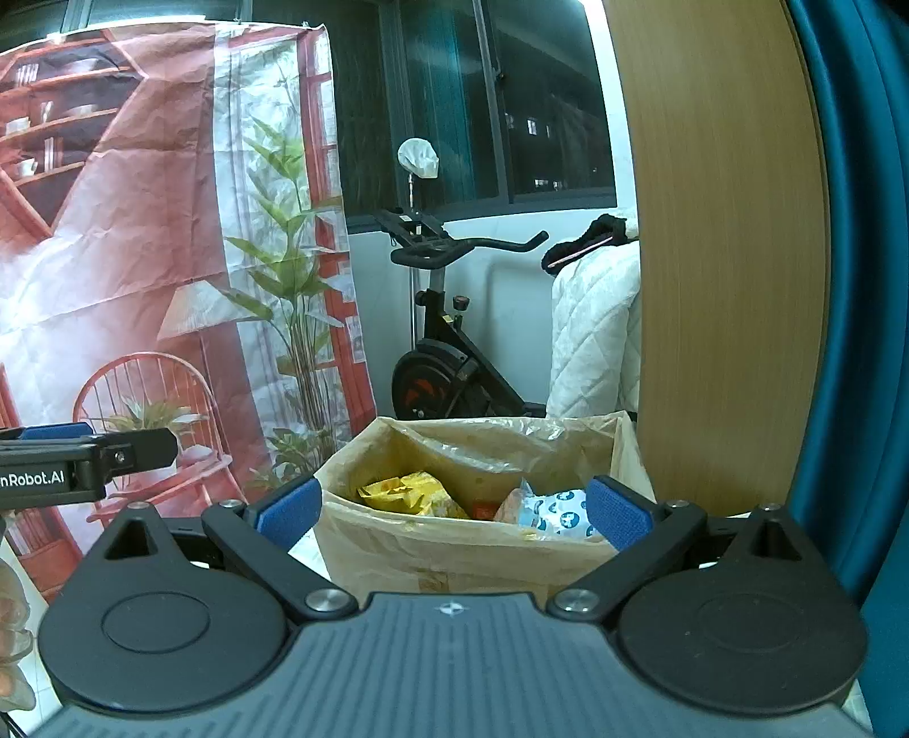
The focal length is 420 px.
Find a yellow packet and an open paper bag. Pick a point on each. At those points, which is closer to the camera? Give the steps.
Yellow packet: at (407, 494), depth ≈ 43.5 cm
Open paper bag: at (455, 545), depth ≈ 30.5 cm
Depths: 30.5 < 43.5
Closer to the camera: open paper bag
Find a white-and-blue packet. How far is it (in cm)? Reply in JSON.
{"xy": [554, 511], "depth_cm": 34.4}
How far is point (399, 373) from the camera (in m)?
1.620
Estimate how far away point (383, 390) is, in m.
1.751
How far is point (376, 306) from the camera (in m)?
1.705
